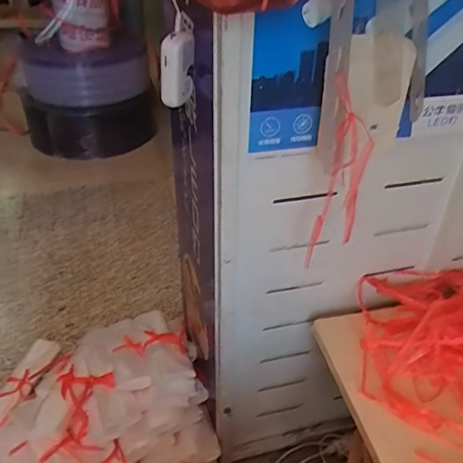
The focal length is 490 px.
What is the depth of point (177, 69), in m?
0.532
